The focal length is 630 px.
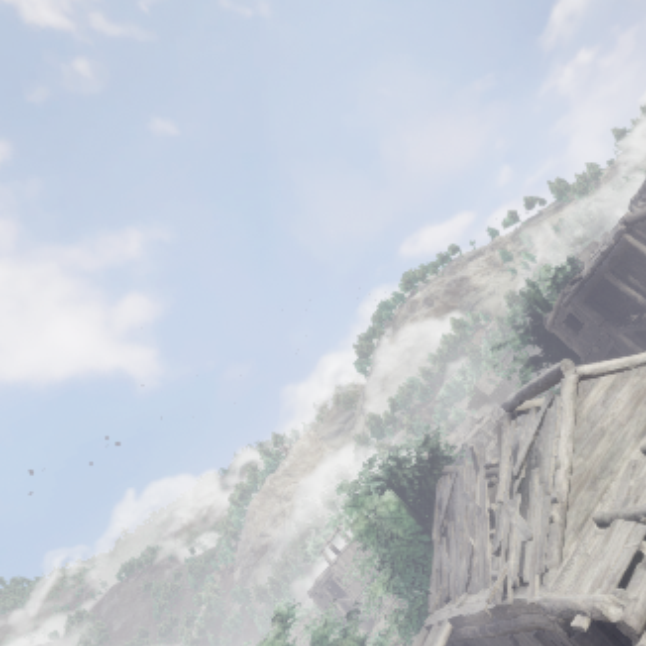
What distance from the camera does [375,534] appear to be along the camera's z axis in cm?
3444

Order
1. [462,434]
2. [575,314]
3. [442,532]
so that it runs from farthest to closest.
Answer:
[462,434] → [575,314] → [442,532]

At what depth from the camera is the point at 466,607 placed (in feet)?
70.5

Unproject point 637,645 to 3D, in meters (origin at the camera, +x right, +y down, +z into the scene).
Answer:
(5.90, 5.87, 12.11)

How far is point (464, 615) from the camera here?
21095mm

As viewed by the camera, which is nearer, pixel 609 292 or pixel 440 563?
pixel 440 563

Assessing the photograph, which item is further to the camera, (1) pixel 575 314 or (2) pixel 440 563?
(1) pixel 575 314

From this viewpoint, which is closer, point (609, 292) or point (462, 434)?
point (609, 292)

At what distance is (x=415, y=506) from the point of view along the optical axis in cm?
3586

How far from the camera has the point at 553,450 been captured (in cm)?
1575

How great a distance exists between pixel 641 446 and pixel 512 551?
422 centimetres

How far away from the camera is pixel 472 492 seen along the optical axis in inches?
932

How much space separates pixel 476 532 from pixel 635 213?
67.3 ft

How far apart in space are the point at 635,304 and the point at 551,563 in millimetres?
22658

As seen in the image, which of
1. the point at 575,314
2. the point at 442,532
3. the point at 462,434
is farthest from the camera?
the point at 462,434

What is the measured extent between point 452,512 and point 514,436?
813 centimetres

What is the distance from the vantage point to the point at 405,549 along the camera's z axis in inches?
1355

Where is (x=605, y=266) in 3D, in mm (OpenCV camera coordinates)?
(14833, -2875, 31134)

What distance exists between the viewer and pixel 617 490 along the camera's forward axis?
1536 centimetres

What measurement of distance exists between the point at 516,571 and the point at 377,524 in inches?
748

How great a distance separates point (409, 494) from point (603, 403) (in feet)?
68.3

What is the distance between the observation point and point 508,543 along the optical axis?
17.5 metres

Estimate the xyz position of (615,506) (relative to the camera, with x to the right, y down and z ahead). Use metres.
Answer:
(6.94, 4.25, 14.88)
